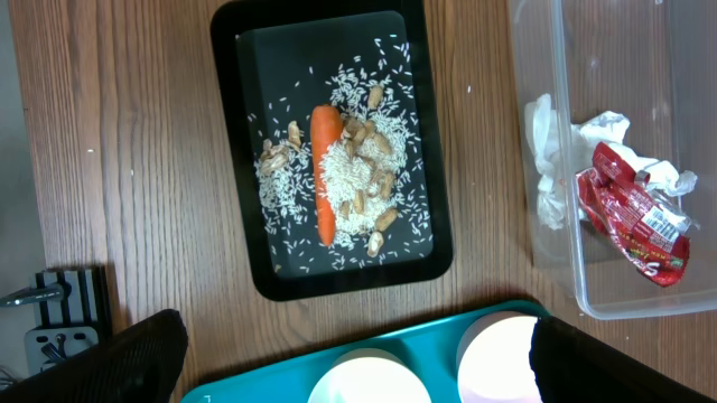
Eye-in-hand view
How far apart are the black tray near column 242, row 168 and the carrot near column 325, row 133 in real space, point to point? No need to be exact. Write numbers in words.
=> Nine centimetres
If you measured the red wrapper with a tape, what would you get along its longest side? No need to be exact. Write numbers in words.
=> Twelve centimetres
